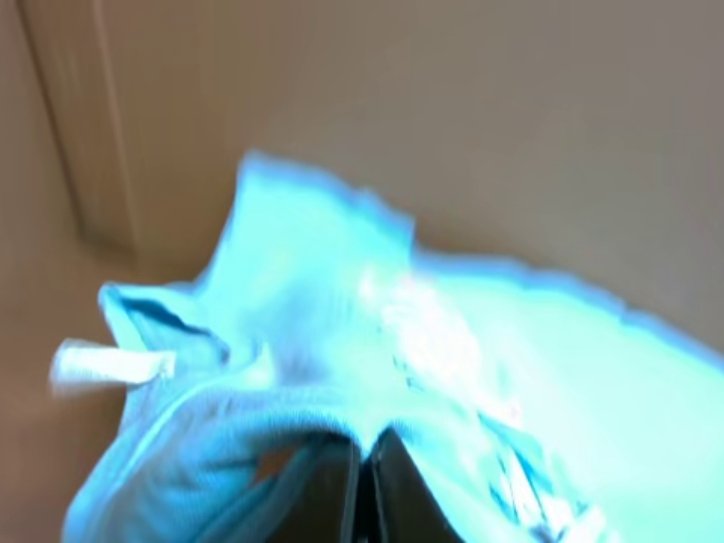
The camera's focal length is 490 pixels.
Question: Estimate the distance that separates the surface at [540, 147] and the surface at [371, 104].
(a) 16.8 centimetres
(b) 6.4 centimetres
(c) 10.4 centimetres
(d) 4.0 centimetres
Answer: (a) 16.8 centimetres

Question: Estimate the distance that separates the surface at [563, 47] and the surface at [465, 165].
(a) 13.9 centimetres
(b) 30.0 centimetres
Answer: (a) 13.9 centimetres

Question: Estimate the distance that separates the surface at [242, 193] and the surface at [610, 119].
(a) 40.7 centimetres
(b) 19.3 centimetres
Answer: (a) 40.7 centimetres

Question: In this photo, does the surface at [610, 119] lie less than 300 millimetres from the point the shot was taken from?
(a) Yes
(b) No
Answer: (b) No

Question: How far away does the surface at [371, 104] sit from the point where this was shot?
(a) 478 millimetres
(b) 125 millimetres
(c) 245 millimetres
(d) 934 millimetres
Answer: (a) 478 millimetres

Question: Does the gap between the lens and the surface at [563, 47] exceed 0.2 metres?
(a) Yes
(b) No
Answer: (a) Yes

